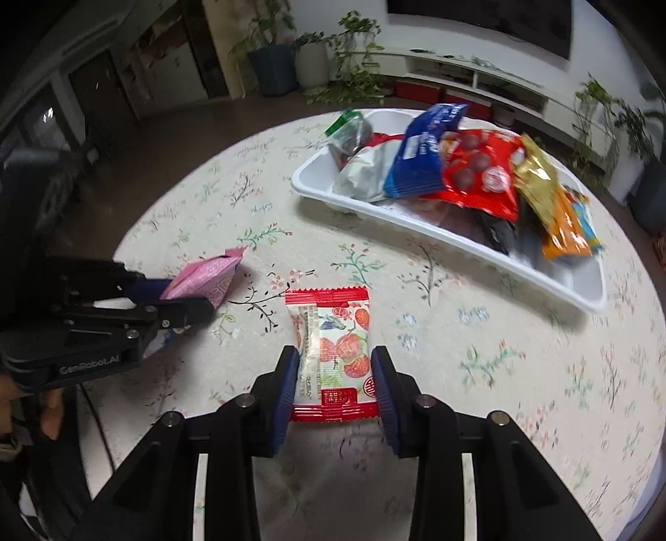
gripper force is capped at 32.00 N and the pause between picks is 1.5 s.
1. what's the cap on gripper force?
32.00 N
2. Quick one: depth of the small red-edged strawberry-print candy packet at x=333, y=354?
11.8 cm
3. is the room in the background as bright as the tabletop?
no, much of the background is darker than the tabletop.
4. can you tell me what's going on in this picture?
black robot grippers are at a round table with a floral pattern, with one small packet between the near jaws, a pink one at another gripper, and a white tray of colourful snack packets behind.
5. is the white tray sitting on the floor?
no, it's sitting on the round table.
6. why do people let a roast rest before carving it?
resting helps the meat hold on to more of its juices when it's cut.
